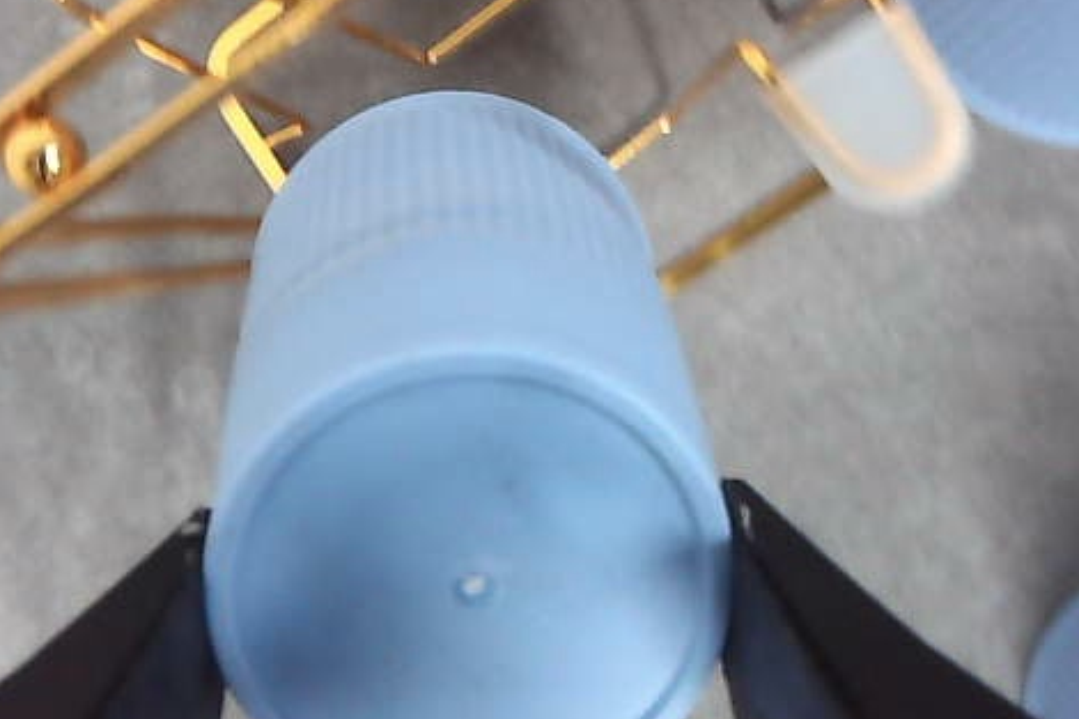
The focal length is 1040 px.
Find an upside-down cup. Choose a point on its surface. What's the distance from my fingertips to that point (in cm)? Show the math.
Where the fingertips would meet: at (482, 529), depth ≈ 12.3 cm
Upside-down cup: at (469, 566), depth ≈ 10.8 cm
Forward = object depth - fingertip depth = 10.8 - 12.3 = -1.5 cm
Right of the fingertips ≈ -0.1 cm
Down from the fingertips ≈ 0.0 cm
Straight-line distance = √(forward² + right² + down²) = √((-1.5)² + (-0.1)² + 0.0²) = 1.5 cm
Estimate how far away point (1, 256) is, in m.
0.13
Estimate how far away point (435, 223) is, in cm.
11.9
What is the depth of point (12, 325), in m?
0.32
